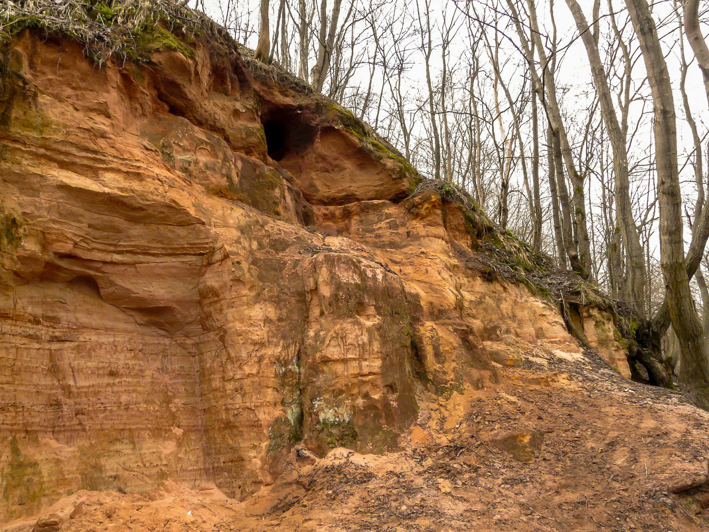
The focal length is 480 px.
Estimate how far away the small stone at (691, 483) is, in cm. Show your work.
Edges: (669, 490), (708, 477)
Real size ≈ 37.8 cm
Size in pixels = √((708 − 669)² + (490 − 477)²) = 41 px
Distance = focal length × real size ÷ size in pixels = 480 × 37.8 ÷ 41 = 442.5 cm
